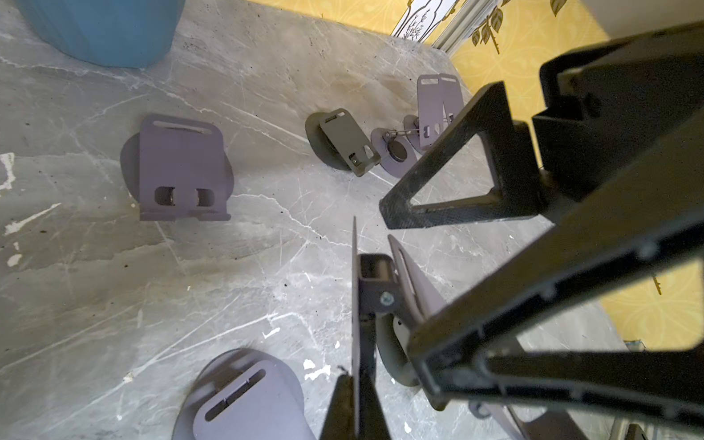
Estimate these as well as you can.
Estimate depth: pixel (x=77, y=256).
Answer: Roughly 19.1 centimeters.
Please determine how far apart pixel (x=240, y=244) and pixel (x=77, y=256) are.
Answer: Around 10.4 centimeters, point to point.
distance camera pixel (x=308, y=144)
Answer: Pixel (x=308, y=144) sits about 34.7 centimeters away.
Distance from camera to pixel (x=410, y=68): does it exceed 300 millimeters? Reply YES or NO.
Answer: YES
